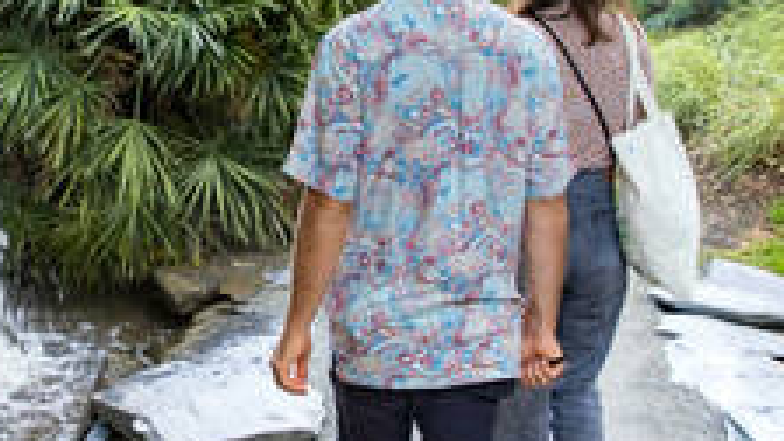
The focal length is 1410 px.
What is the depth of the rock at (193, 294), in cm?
655.1
